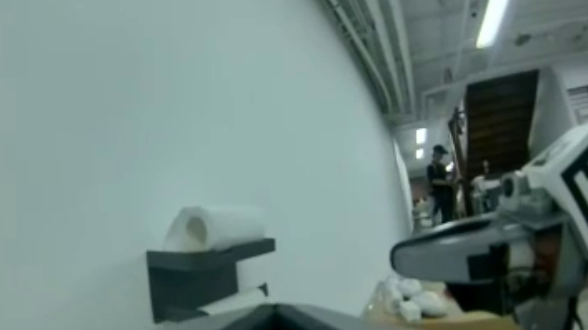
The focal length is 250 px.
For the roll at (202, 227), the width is 0.047m.
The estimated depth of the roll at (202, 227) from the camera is 0.287m.
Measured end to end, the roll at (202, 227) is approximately 0.125m.
